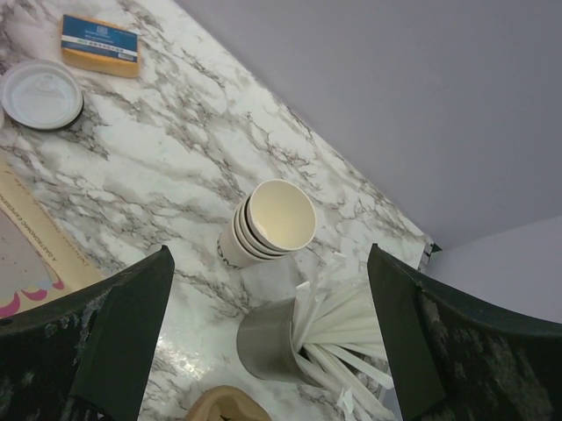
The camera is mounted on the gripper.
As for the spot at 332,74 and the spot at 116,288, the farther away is the spot at 332,74.
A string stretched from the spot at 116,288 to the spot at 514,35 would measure 54.5 cm.
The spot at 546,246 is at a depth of 56.0 cm.
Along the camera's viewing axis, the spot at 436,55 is 50.1 cm out.
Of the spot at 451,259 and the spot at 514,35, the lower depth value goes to the spot at 514,35.
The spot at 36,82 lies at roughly 45.4 cm from the camera.
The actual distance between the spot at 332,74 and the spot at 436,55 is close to 17.4 cm.
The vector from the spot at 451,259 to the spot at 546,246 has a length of 19.1 cm.
